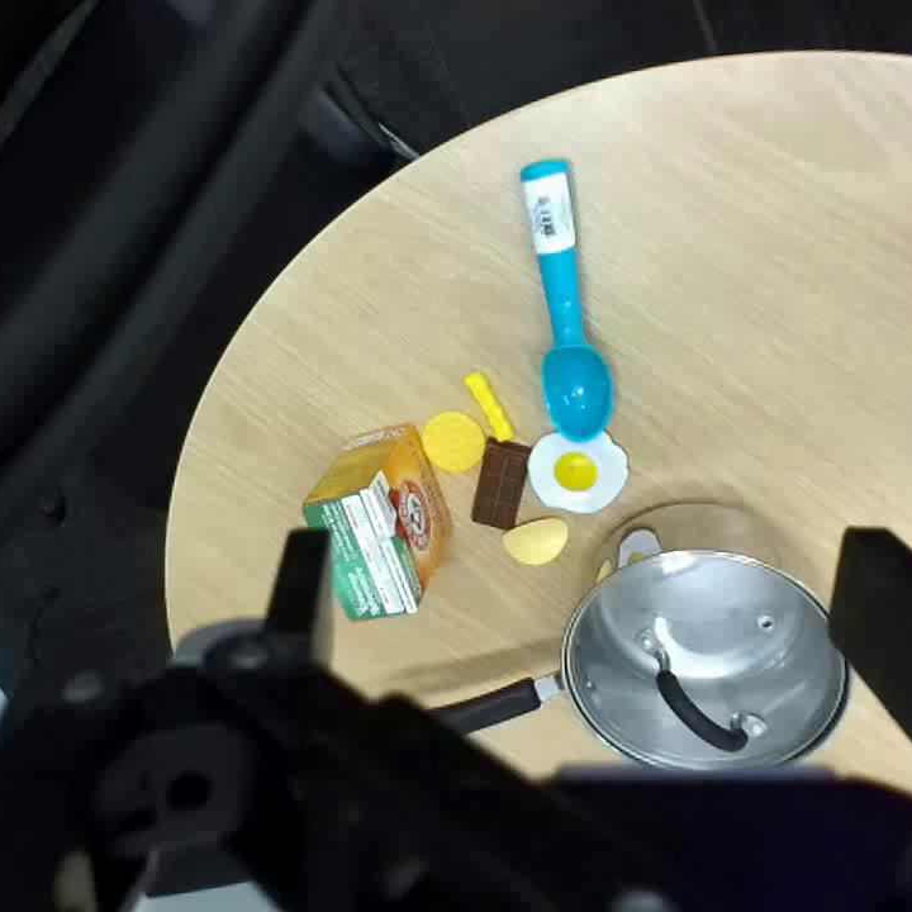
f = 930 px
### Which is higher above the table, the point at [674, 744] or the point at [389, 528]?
The point at [389, 528] is higher.

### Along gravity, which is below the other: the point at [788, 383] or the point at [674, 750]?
The point at [788, 383] is lower.

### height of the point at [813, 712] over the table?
It's 9 cm up.

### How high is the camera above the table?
The camera is at 61 cm.

